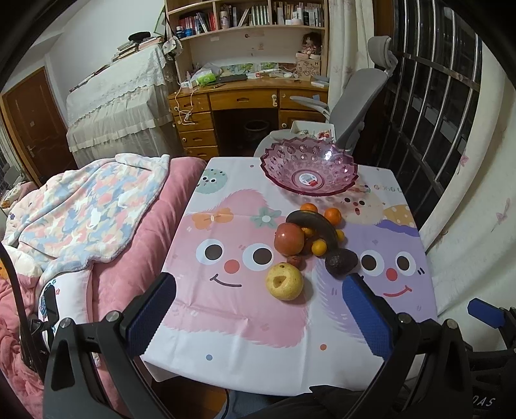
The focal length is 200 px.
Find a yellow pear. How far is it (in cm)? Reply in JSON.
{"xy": [284, 281], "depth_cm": 33.9}
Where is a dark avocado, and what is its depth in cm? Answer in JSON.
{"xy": [341, 261], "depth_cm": 36.0}
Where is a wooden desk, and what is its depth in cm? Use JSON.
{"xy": [232, 100], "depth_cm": 122.4}
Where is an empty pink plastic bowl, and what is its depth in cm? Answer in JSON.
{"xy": [310, 166], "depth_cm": 61.4}
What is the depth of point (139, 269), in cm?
58.4
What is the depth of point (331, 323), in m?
0.330
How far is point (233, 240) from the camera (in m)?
0.467
